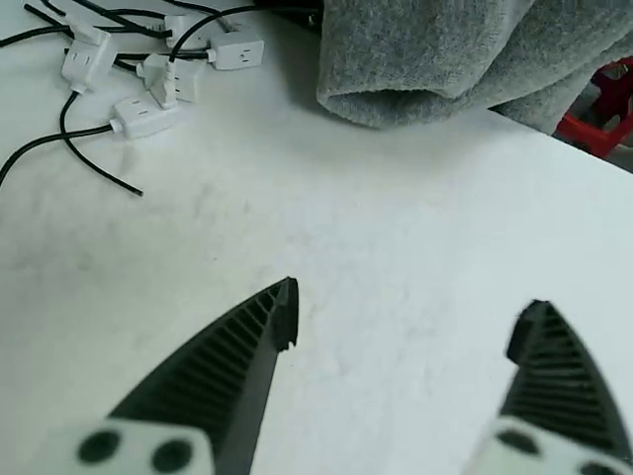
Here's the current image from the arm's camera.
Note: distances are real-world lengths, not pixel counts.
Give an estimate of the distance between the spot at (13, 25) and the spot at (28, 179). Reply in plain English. The distance from the spot at (13, 25) to the spot at (28, 179) is 17.6 cm.
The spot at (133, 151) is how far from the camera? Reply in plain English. Along the camera's viewing axis, the spot at (133, 151) is 38.1 cm out.
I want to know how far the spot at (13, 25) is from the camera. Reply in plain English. From where the picture was taken, the spot at (13, 25) is about 41.2 cm away.
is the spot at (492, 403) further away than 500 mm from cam Nope.
